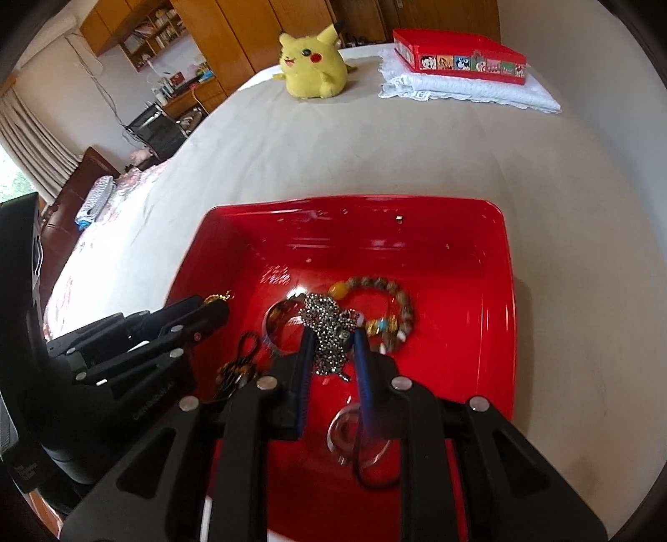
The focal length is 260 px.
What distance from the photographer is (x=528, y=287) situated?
168mm

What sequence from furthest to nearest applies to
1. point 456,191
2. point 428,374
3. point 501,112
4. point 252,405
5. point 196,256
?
1. point 501,112
2. point 456,191
3. point 196,256
4. point 428,374
5. point 252,405

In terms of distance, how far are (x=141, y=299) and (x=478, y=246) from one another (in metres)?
0.416

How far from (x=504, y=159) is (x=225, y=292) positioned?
1.168 ft

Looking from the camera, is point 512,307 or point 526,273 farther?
point 526,273

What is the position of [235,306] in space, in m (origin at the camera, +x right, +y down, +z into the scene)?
(-0.099, 0.033, 0.241)

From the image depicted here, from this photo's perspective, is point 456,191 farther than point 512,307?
Yes

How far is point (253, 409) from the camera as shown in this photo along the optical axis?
63 mm

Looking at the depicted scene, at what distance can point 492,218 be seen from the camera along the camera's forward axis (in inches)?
5.58

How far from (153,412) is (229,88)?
2.415 meters

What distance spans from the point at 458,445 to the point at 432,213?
14.7 centimetres

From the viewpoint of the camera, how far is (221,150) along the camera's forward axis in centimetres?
42.1

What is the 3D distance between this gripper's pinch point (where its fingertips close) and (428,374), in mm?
84

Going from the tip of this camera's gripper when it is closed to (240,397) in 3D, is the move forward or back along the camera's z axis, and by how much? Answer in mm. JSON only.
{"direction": "back", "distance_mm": 61}

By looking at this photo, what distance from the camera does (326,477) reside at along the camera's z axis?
14.7 cm

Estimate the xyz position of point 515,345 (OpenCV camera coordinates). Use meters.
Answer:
(0.089, 0.035, 0.099)

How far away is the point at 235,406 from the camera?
6.4 centimetres

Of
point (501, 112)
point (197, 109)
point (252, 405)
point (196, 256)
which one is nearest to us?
point (252, 405)

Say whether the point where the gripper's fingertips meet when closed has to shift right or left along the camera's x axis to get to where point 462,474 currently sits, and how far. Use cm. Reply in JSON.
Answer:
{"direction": "right", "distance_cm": 3.6}

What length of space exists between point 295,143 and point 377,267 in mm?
252

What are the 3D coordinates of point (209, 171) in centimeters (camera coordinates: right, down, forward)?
(-22.4, -18.3, 39.3)

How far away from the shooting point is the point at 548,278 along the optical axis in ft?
0.541

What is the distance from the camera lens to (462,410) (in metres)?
0.066

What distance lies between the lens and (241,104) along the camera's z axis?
0.548 m

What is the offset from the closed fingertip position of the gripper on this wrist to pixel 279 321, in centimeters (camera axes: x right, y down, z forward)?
(-4.9, 0.6, 9.0)

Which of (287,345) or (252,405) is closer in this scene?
(252,405)

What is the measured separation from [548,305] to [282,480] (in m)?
0.260
